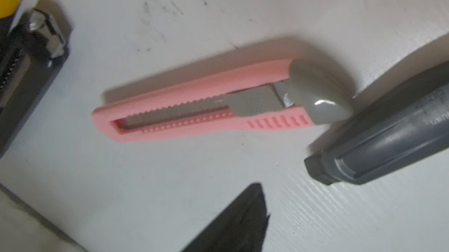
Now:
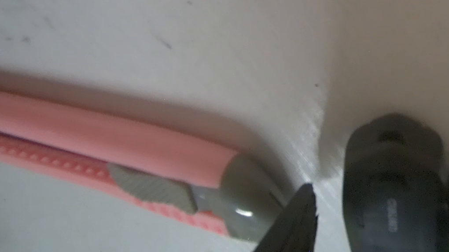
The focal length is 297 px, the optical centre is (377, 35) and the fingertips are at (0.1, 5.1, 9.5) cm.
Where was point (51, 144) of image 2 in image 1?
[178, 102]
